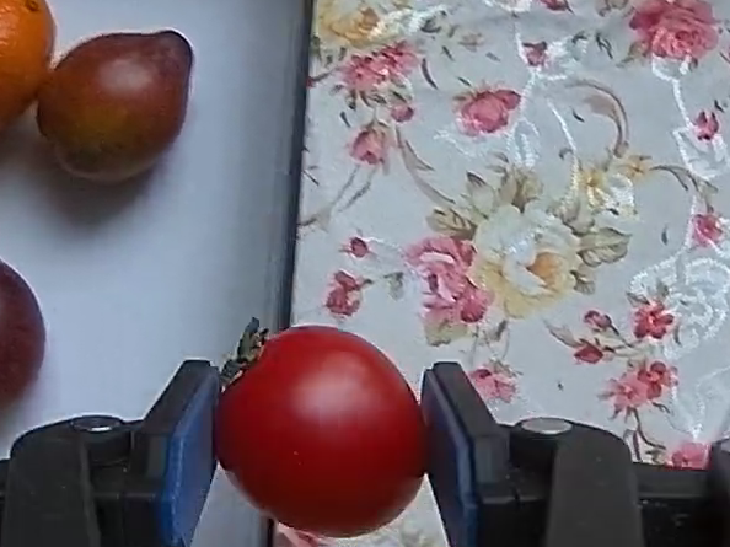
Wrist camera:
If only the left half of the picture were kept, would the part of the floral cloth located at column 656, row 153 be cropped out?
yes
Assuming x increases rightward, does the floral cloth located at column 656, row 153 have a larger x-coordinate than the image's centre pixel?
yes
